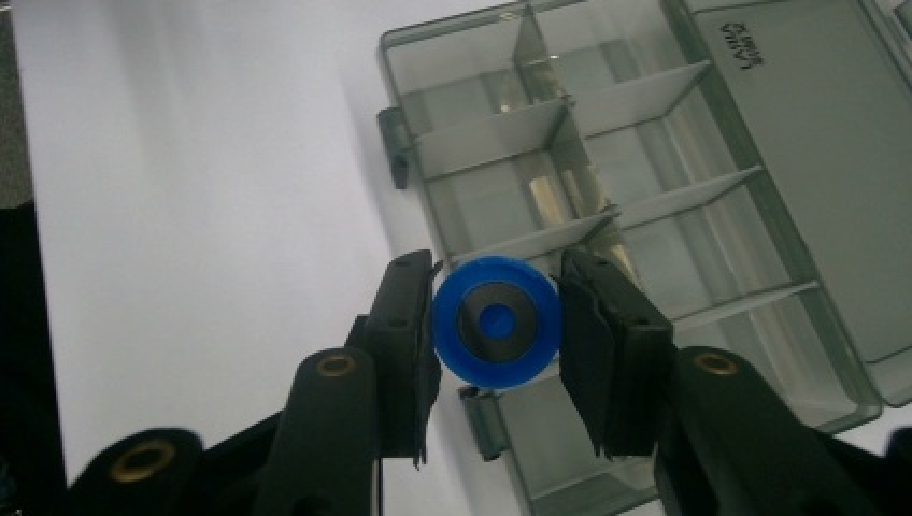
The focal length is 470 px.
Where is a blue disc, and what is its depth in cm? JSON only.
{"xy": [491, 269], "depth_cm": 8.9}
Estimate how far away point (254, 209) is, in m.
0.21
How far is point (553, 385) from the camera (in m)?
0.20
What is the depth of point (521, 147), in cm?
21.4
